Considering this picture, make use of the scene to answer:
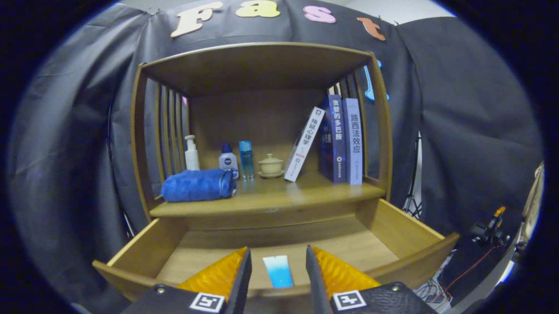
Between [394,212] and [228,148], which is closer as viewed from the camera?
[394,212]

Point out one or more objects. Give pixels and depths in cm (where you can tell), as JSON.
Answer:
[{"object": "white book", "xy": [304, 145], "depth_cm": 51.6}, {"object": "clear blue bottle", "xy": [246, 160]}, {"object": "small cream lidded pot", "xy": [271, 165], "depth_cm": 57.5}, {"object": "wooden cabinet", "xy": [141, 139], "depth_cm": 31.6}, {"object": "rolled blue towel", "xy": [196, 185], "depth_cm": 37.5}, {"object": "pulled-out drawer", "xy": [410, 233], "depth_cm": 23.7}]

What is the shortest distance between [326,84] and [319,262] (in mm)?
663

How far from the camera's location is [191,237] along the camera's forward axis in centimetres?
40.7

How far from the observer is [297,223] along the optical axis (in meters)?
0.46

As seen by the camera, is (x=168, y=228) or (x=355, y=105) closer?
(x=168, y=228)

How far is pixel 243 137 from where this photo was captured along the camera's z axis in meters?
0.67

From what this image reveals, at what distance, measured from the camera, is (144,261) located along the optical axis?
209 mm

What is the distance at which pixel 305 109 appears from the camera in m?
0.69

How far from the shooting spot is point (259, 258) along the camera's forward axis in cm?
31.9

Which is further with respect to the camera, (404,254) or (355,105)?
(355,105)

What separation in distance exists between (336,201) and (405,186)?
0.90m

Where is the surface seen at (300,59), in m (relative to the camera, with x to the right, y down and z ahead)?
(0.053, -0.294, 0.410)

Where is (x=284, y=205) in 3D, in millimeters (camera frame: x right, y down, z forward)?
(10, 105, 339)

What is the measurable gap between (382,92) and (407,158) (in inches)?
29.13

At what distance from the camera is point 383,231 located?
32.4 centimetres

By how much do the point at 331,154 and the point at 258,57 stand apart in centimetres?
35.1

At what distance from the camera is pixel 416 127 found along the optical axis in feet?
2.81
